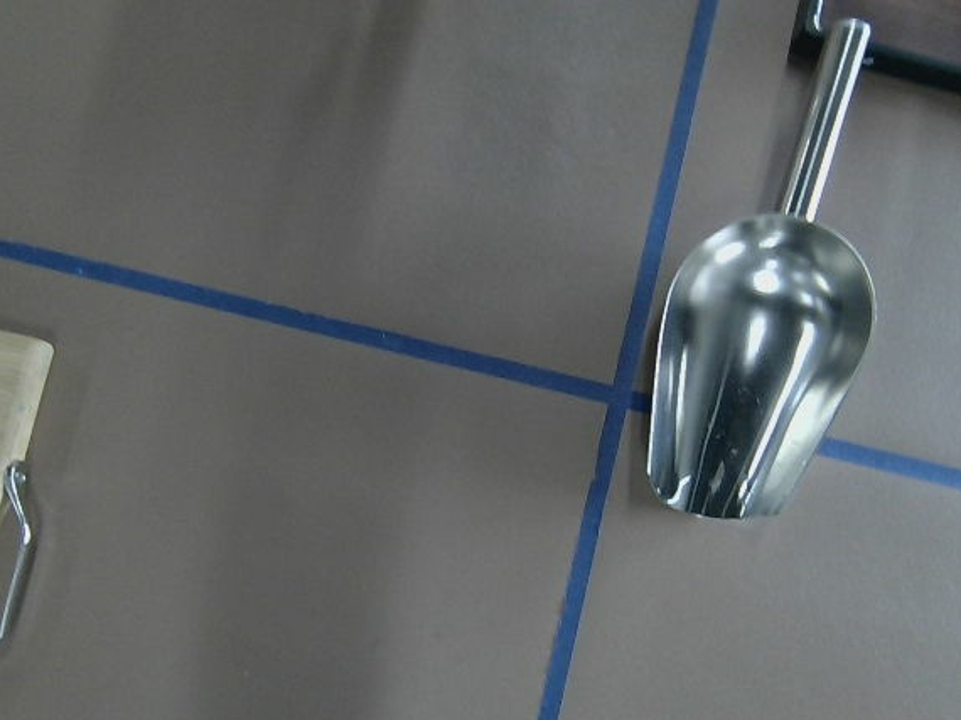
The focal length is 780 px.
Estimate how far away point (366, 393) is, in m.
0.402
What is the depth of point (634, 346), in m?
0.404
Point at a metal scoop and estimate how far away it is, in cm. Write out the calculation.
Position in the image: (761, 363)
Edges: (707, 239), (873, 309)
Size in pixels = sqrt((873 - 707)**2 + (309 - 239)**2) = 180 px
Actual size ~ 8.2 cm
Depth = focal length * actual size / size in pixels = 780 * 8.2 / 180 = 35.5 cm
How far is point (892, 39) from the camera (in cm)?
41.0
